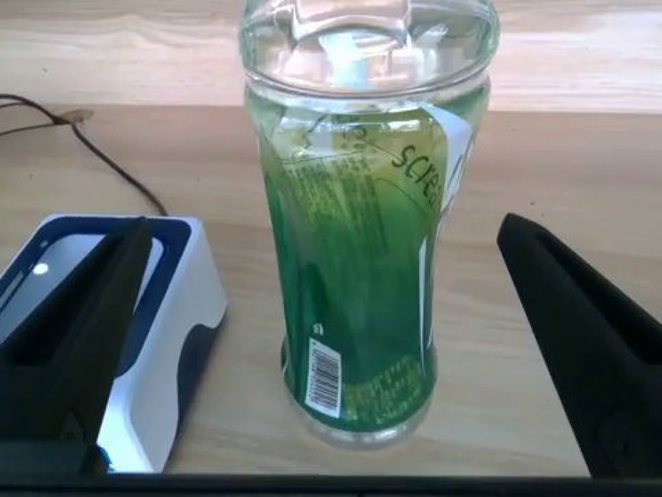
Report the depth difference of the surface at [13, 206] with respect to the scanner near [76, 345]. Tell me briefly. Roughly 29.9 centimeters farther from the camera.
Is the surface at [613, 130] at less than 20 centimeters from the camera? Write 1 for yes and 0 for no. 0
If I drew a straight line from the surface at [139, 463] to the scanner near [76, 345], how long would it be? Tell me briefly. Straight line: 11.9 centimeters.
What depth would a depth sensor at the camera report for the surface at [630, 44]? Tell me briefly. Roughly 41.6 centimeters from the viewpoint.
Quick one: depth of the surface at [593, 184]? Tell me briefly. 35.9 centimeters from the camera.
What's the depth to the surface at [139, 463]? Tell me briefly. 17.0 centimeters, roughly.
